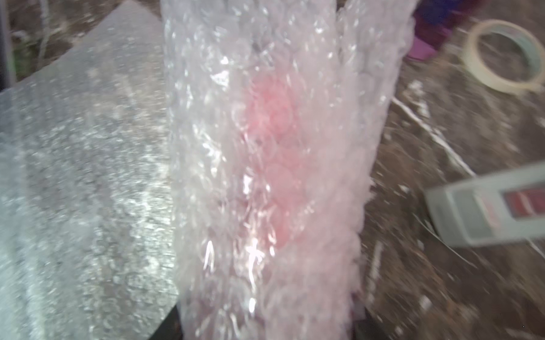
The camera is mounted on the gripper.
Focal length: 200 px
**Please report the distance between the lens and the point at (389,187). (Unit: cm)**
21.0 cm

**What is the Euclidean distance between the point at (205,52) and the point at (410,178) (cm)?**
22.2 cm

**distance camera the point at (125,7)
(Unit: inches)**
9.8 in

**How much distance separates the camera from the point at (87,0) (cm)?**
25.0 cm

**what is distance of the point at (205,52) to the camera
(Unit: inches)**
3.0 in

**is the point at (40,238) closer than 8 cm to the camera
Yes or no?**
no

